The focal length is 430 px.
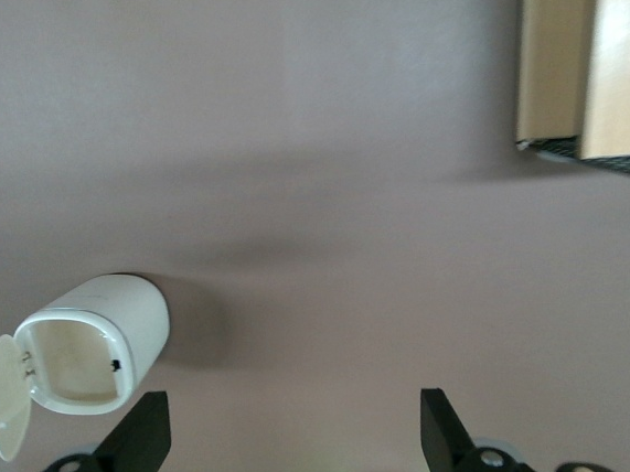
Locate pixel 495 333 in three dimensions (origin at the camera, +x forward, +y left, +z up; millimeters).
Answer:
(572, -248, -134)

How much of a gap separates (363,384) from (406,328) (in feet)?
0.359

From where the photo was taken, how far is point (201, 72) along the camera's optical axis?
1.651 feet

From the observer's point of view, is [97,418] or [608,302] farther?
[97,418]

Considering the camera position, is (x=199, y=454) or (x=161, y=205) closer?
(x=161, y=205)

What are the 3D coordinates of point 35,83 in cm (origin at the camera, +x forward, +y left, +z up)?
(52.2, 33.9, 18.6)

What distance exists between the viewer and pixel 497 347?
0.579 metres

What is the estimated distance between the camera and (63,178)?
0.556 metres

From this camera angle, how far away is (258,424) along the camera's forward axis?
25.54 inches

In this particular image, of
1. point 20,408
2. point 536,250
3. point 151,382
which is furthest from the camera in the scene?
point 151,382

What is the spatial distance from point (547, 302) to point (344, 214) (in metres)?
0.296

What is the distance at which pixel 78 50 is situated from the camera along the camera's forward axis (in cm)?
50.7

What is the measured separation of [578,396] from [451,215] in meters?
0.334

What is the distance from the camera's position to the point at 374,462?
2.143ft

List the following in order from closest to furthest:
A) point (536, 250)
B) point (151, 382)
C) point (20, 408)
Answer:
point (20, 408), point (536, 250), point (151, 382)

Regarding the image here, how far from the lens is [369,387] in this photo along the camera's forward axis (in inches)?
24.14

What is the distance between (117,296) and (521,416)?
1.907 ft

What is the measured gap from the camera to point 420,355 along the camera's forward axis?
0.591 m

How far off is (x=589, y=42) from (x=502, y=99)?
0.162 metres

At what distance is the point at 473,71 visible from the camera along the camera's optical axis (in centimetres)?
47.8

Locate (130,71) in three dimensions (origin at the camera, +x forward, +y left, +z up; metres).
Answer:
(0.509, 0.219, 0.196)

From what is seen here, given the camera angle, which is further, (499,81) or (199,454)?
(199,454)

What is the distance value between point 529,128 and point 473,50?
0.108 metres
